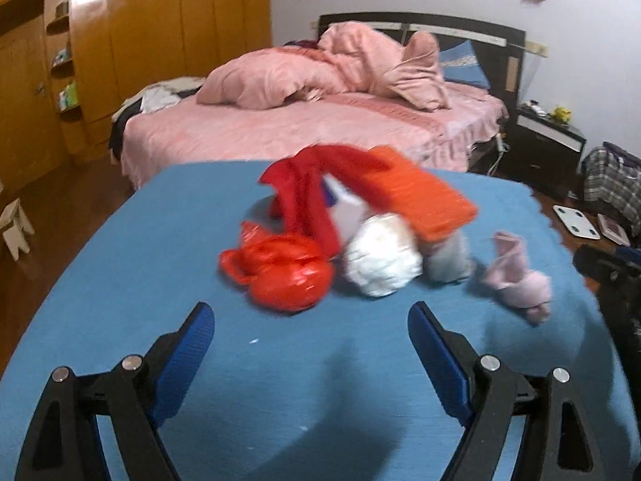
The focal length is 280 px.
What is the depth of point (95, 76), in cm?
169.7
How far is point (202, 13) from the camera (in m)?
2.11
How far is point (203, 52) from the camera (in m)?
2.40
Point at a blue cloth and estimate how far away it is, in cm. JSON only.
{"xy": [313, 417], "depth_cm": 13.6}
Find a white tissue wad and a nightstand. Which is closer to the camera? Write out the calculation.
White tissue wad: at (381, 258), depth ≈ 18.2 cm
Nightstand: at (546, 153), depth ≈ 119.2 cm
Compare the depths: 18.2 < 119.2
Closer to the camera: white tissue wad
